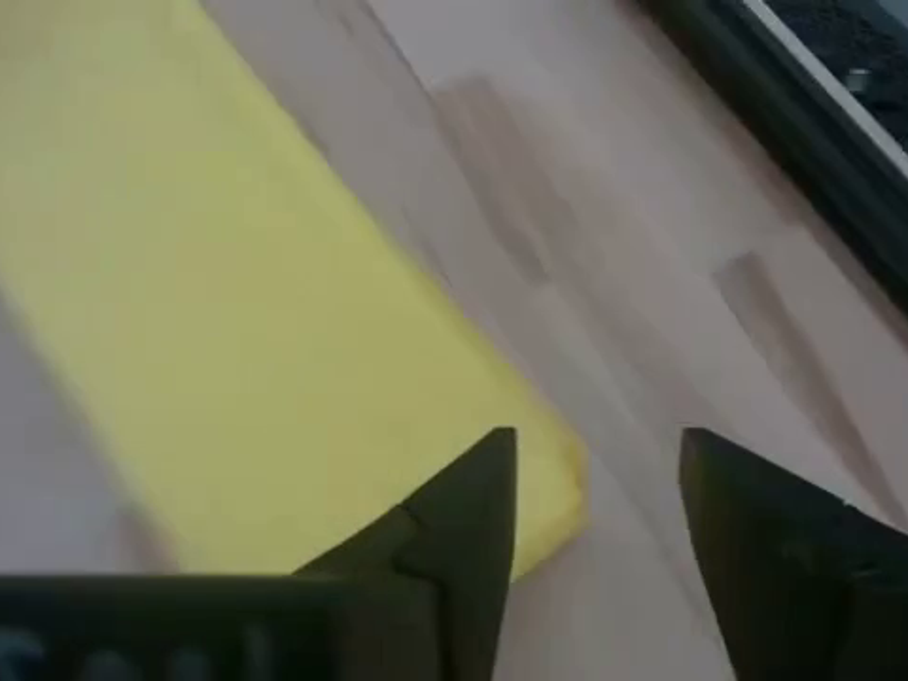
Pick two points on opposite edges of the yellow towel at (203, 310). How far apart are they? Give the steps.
True span: about 10.9 cm
Opposite edges: (85, 414), (343, 189)
Span in the image = sqrt((343 - 85)^2 + (414 - 189)^2) = 342 px
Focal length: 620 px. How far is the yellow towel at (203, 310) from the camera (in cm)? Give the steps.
Distance from the camera = focal length * true span / span in the image = 620 * 10.9 / 342 = 19.8 cm
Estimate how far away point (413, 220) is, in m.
0.21
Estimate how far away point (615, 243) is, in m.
0.21
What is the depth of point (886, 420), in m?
0.19
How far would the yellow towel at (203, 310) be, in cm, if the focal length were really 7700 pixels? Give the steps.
Distance from the camera = focal length * true span / span in the image = 7700 * 10.9 / 342 = 245.4 cm
